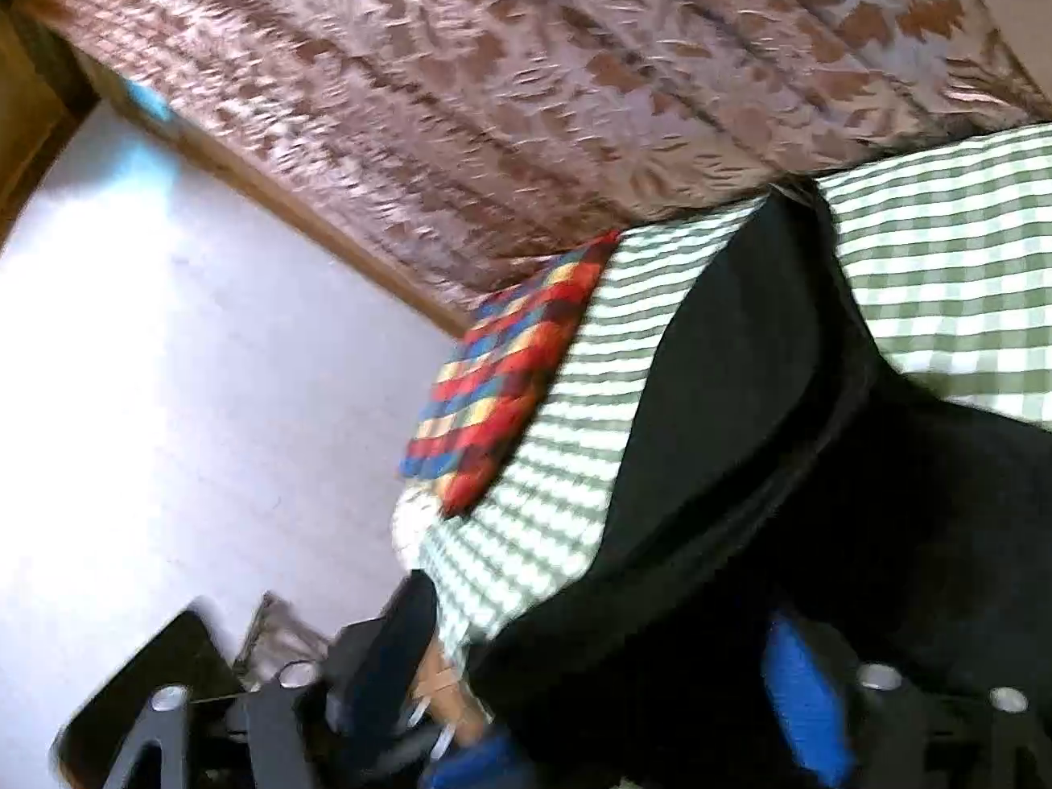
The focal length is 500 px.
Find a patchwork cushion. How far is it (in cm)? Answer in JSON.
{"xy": [485, 397], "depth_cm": 63.4}
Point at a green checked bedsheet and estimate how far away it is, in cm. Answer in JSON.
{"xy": [986, 288], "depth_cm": 20.3}
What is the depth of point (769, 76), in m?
0.299
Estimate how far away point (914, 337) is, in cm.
23.5
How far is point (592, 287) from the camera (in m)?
0.633
